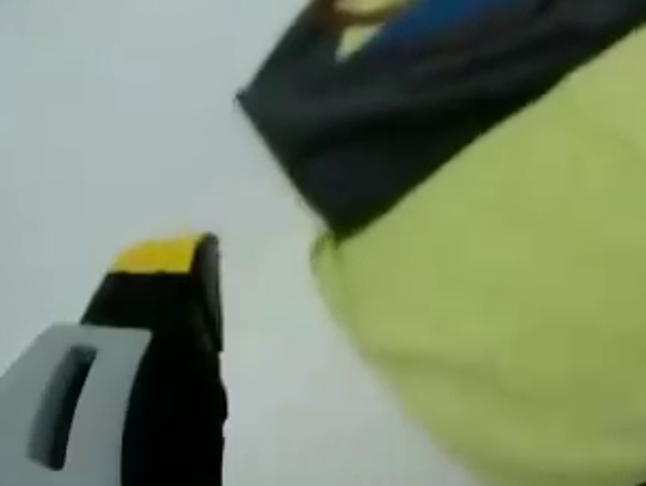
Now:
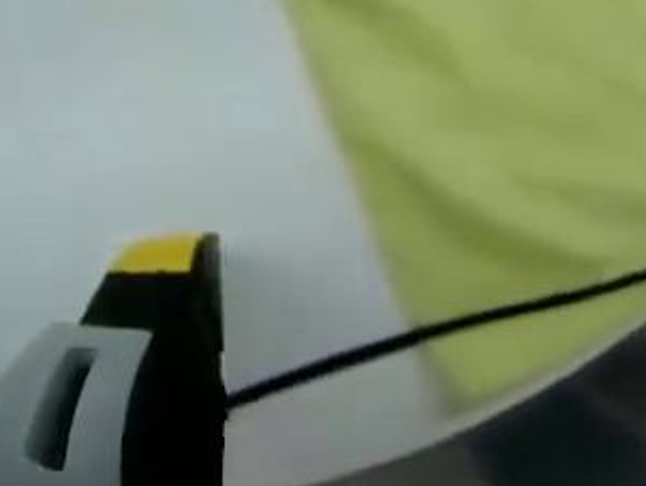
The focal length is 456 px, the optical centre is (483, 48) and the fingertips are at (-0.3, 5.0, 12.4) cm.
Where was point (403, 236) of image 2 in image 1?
out of view
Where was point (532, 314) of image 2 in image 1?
out of view
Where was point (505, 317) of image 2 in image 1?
out of view
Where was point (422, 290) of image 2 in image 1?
out of view
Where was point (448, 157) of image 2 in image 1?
[523, 439]
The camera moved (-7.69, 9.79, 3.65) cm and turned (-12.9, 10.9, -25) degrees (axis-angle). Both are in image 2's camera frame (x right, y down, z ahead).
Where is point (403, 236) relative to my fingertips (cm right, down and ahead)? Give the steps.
Match in image 1: out of view, so can't triangulate
Estimated depth ~ 13.8 cm
Right of the camera ~ -2.6 cm
Down from the camera ~ 6.1 cm
Offset = (right, down, depth) - fingertips = (-2.6, 6.1, 13.8) - (-0.3, 5.0, 12.4) = (-2.3, 1.1, 1.4) cm
Between the fingers? maybe
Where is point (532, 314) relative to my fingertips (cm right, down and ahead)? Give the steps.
Match in image 1: out of view, so can't triangulate
Estimated depth ~ 13.7 cm
Right of the camera ~ 1.7 cm
Down from the camera ~ 9.2 cm
Offset = (right, down, depth) - fingertips = (1.7, 9.2, 13.7) - (-0.3, 5.0, 12.4) = (2.0, 4.2, 1.3) cm
Between the fingers? no
